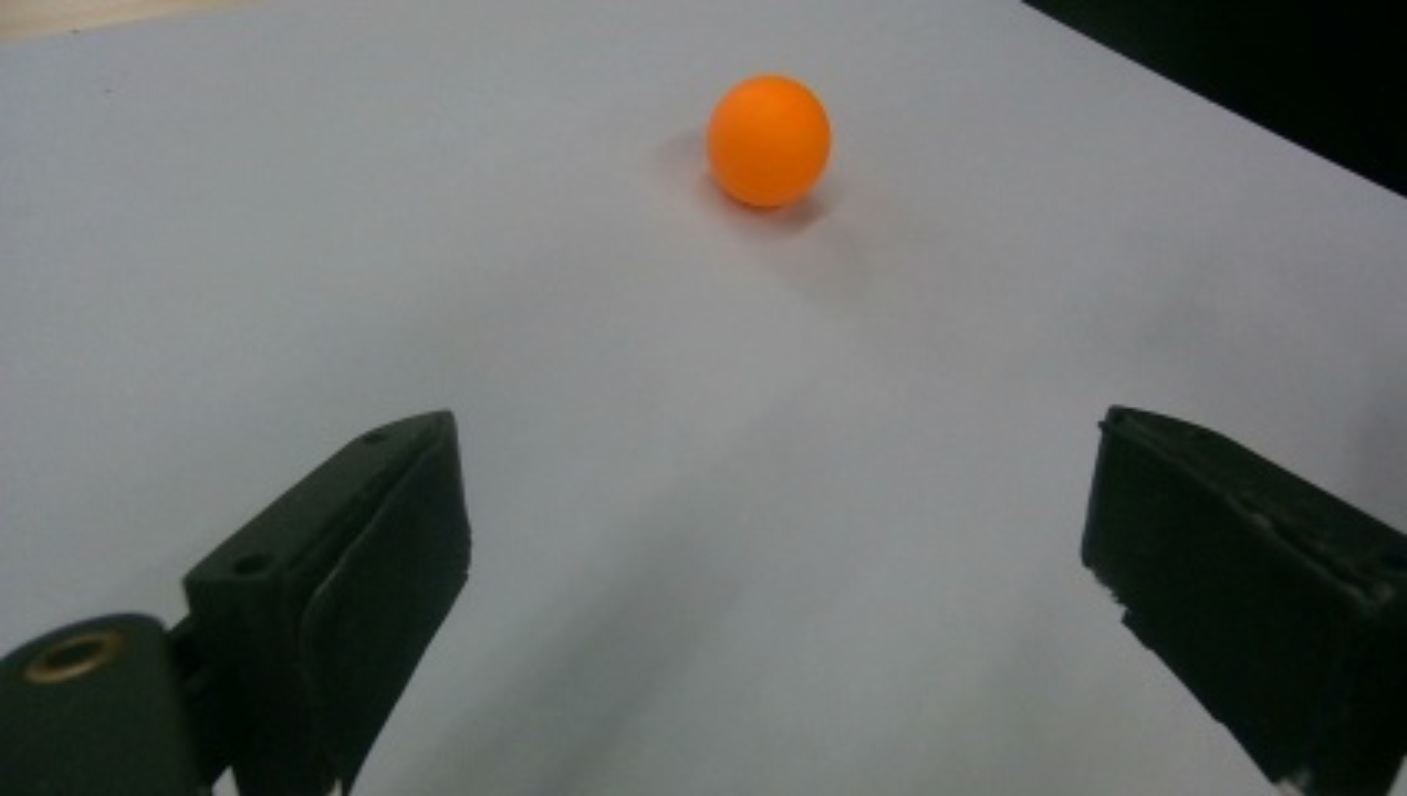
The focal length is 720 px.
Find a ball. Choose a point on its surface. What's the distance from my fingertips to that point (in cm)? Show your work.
Where the fingertips would meet: pixel (765, 446), depth ≈ 11.4 cm
Ball: pixel (768, 140), depth ≈ 21.6 cm
Ahead = object depth − fingertip depth = 21.6 − 11.4 = 10.2 cm
Right of the fingertips ≈ 1.0 cm
Down from the fingertips ≈ -8.5 cm
Distance = √(ahead² + right² + down²) = √(10.2² + 1.0² + (-8.5)²) = 13.3 cm
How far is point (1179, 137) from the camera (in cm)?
33.2
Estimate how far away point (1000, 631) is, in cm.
16.4
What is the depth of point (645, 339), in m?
0.198
